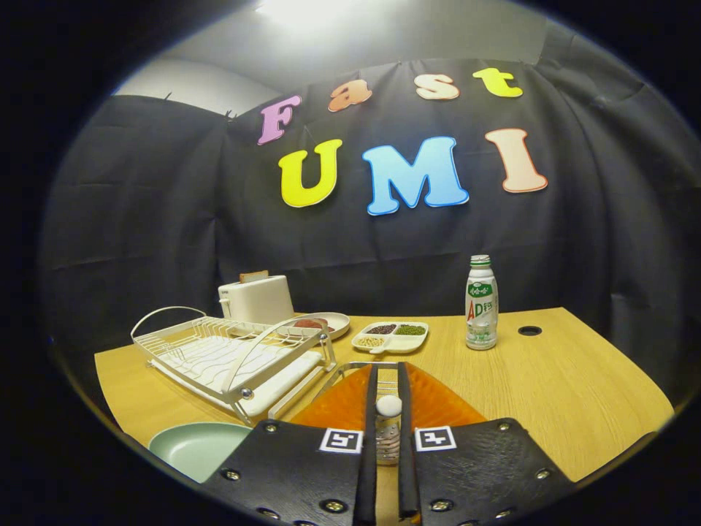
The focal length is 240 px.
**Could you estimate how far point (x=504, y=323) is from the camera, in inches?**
roughly 18.4 inches

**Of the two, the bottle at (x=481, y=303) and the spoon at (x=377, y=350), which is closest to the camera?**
the bottle

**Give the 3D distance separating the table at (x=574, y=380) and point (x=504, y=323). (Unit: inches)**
roughly 12.0 inches

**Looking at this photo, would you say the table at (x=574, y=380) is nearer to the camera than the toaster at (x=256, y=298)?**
yep

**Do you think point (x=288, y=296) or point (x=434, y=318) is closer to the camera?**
point (x=434, y=318)

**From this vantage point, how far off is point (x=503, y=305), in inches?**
roughly 24.8 inches

